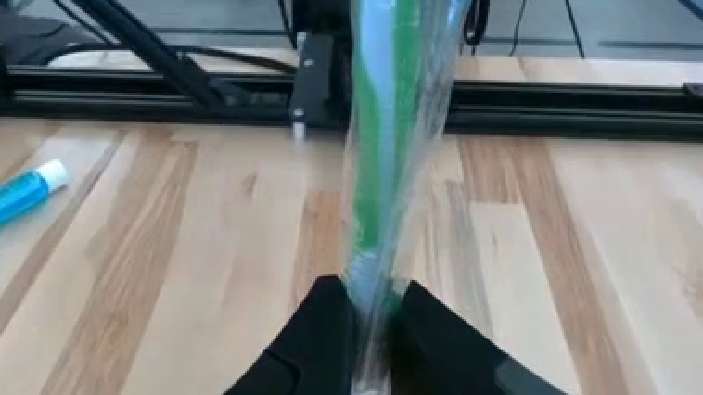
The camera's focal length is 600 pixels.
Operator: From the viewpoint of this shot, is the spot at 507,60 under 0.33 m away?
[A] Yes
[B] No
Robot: B
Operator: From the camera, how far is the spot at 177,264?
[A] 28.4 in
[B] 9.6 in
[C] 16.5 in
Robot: C
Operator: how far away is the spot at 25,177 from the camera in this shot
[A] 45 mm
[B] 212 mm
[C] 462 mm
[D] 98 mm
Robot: C
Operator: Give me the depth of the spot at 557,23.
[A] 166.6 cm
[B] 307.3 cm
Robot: B
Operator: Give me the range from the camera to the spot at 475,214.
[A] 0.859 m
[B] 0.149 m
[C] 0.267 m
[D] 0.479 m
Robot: D
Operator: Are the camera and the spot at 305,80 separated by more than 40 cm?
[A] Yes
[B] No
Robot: A
